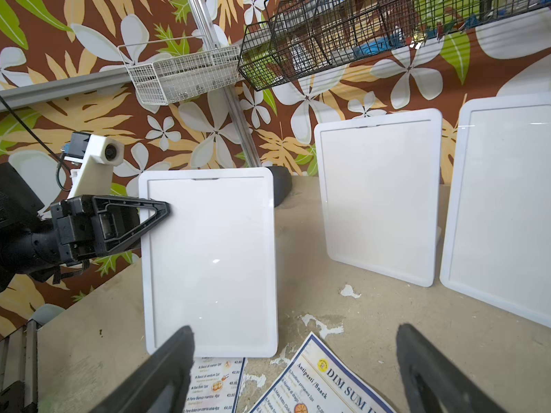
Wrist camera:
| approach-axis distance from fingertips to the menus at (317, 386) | 3.5 in. |
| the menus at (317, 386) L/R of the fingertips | Right. |
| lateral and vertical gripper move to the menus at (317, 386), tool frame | Right by 1.0 in; down by 8.0 in. |
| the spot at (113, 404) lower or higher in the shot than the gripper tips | Lower. |
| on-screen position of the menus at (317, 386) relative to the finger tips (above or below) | Below. |
